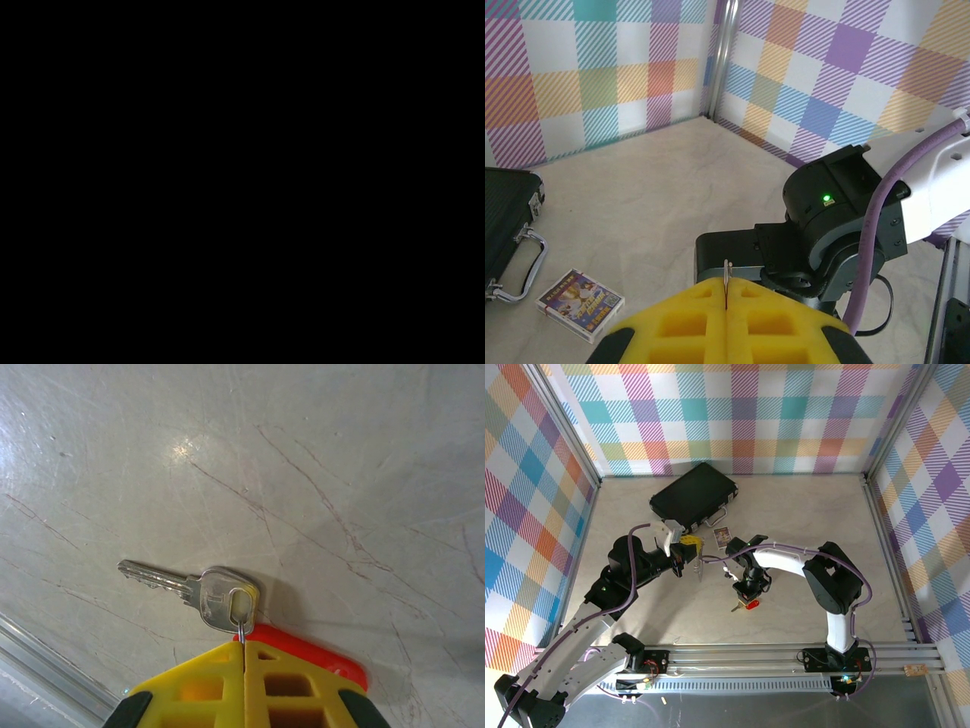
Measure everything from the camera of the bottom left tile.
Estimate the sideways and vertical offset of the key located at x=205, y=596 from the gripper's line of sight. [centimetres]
Left by 1.3 cm, then up by 1.3 cm
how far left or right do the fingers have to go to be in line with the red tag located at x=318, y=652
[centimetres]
Right by 2.5 cm
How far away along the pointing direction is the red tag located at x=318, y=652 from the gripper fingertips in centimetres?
0.5 cm
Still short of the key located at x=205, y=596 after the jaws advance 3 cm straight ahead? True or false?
False
